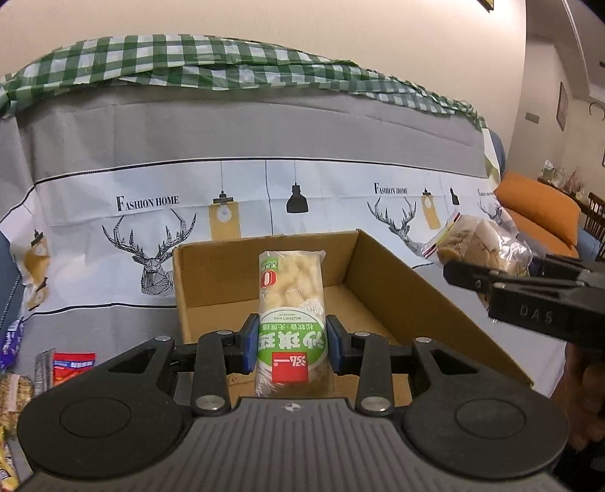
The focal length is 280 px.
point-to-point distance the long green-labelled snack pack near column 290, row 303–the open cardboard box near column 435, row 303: 246 mm
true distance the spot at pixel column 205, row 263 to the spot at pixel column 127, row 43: 486 mm
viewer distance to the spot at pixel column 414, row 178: 783 mm
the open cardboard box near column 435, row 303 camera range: 314 mm
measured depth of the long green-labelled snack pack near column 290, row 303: 146 mm
